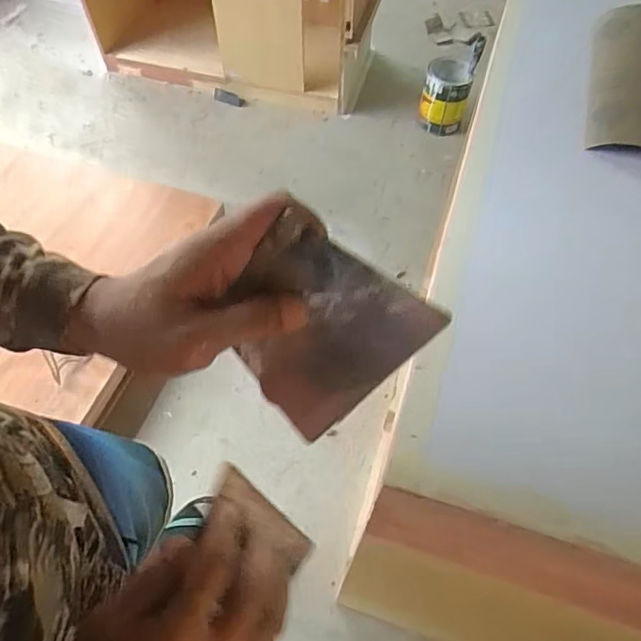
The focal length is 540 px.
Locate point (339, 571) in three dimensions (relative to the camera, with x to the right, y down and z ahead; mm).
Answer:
(42, 536, 1141)

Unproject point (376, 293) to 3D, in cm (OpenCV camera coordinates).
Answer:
(2.9, -1.4, 27.5)

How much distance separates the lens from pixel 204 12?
215.1cm

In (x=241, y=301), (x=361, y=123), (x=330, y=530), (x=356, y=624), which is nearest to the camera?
(x=241, y=301)

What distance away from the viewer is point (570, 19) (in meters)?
0.681

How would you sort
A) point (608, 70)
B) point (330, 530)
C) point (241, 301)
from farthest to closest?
point (330, 530)
point (608, 70)
point (241, 301)

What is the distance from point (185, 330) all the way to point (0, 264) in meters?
0.117

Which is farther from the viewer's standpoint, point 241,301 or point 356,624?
point 356,624

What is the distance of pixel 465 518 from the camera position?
0.392 meters

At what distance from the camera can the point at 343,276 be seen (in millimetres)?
279

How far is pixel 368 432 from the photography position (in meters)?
1.298

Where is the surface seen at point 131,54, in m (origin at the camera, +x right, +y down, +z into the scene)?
(-0.689, -0.970, 1.950)

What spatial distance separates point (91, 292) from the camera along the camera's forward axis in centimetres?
28.8

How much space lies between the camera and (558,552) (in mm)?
387

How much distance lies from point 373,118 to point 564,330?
55.80 inches

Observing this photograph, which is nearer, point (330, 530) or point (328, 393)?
point (328, 393)

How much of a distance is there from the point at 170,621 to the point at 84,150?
6.006ft

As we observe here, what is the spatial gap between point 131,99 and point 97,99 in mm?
156

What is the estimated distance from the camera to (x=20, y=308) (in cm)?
29.3

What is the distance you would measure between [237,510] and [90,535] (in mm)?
173

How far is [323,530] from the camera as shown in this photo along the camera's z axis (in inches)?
48.75

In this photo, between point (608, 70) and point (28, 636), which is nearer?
point (28, 636)

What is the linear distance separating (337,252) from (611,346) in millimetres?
511
